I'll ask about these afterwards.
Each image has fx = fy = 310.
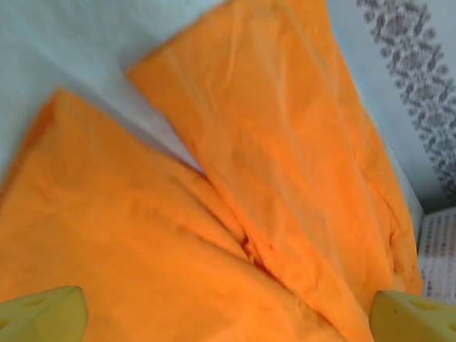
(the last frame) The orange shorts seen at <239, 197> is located 168 millimeters from the end effector's fingertips.
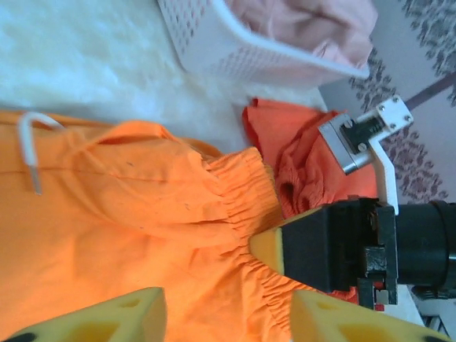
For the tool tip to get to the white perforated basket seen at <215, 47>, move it 14 millimeters left, 66 millimeters up and 271 millimeters forward.
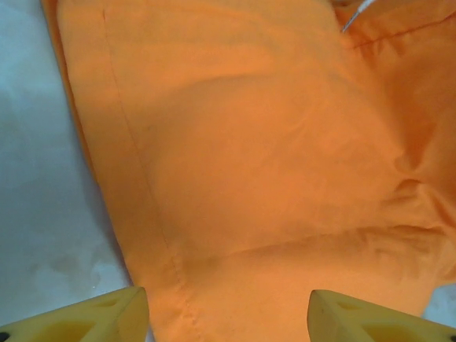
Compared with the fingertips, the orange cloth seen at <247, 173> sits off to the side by 11 millimeters right.
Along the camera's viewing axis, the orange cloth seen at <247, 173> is 186 millimeters out.
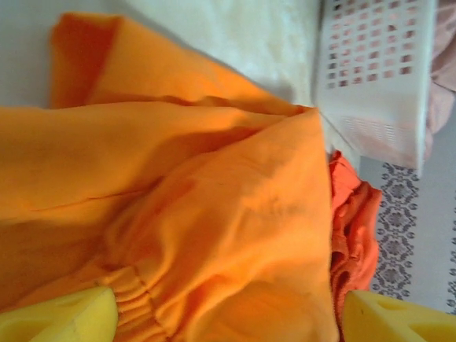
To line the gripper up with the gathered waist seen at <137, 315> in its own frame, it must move 9 millimeters down.
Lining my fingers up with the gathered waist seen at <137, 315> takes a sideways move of 30 millimeters left.
